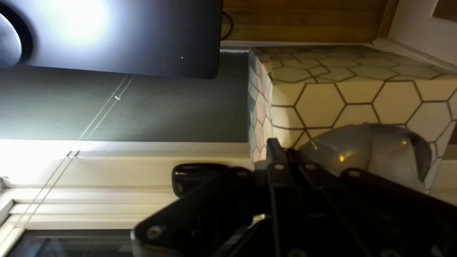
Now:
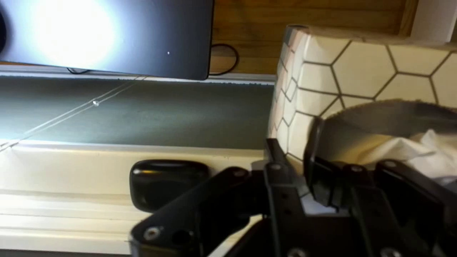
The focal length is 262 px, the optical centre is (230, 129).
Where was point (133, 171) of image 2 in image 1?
[174, 172]
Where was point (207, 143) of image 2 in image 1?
[218, 133]
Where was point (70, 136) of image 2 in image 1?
[103, 130]
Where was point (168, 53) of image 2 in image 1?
[182, 57]
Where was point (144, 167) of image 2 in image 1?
[182, 170]
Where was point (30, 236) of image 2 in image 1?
[107, 220]
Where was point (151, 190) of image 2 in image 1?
[188, 185]
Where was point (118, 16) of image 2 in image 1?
[136, 26]
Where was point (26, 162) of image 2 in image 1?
[90, 166]
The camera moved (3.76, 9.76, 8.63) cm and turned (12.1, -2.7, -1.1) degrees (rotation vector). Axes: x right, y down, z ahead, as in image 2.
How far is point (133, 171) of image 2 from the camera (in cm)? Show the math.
Same point in image 1: (174, 172)
Lens distortion: small
Corrected for the turn = (174, 172) rotated by (-12.1, 2.7, 1.1) degrees = (183, 230)
Parallax in y = 230 - 171 = 59 px
Pixels from centre = 230 - 129 = 101 px
Depth = (focal length * move down - pixels from centre * move ahead) / parallax = (262 * 9.76 - 101 * 8.63) / 59 = (2557.12 - 871.63) / 59 = 1685.49 / 59 = 28.6 cm
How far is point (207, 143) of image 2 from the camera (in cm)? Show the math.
Same point in image 1: (218, 133)
Lens distortion: small
Corrected for the turn = (218, 133) rotated by (-12.1, 2.7, 1.1) degrees = (230, 189)
Parallax in y = 189 - 143 = 46 px
Pixels from centre = 189 - 129 = 60 px
Depth = (focal length * move down - pixels from centre * move ahead) / parallax = (262 * 9.76 - 60 * 8.63) / 46 = (2557.12 - 517.8) / 46 = 2039.32 / 46 = 44.3 cm
